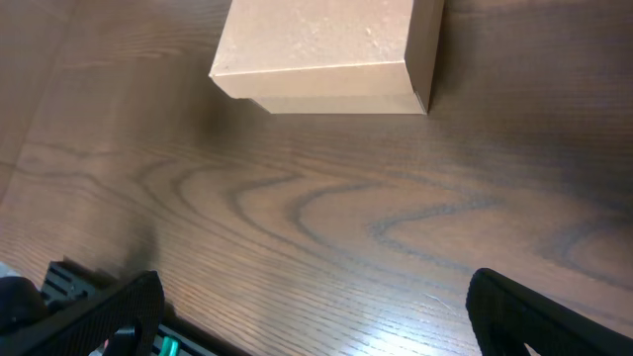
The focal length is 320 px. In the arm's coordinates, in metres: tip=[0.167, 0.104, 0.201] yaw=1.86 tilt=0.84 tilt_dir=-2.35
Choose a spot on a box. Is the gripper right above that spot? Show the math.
Box: pixel (317, 55)
Where the gripper would land: (432, 279)
Error right in the picture ≈ -0.057 m
Error up in the picture ≈ 0.173 m
Picture right, in the arm's axes = (cos(yaw), sin(yaw)) = (cos(1.86), sin(1.86)) = (-0.285, 0.958)
Picture up, in the arm's axes = (-sin(yaw), cos(yaw)) = (-0.958, -0.285)
Move = error right × picture right + error up × picture up = -0.057 × (-0.285, 0.958) + 0.173 × (-0.958, -0.285) = (-0.149, -0.104) m
New position = tip + move = (0.167, 0.104) + (-0.149, -0.104) = (0.018, 0.000) m
Distance to move = √((-0.149)² + (-0.104)²) = 0.182 m
Lined up (within 0.02 m)? 0.182 ≥ 0.02, so no
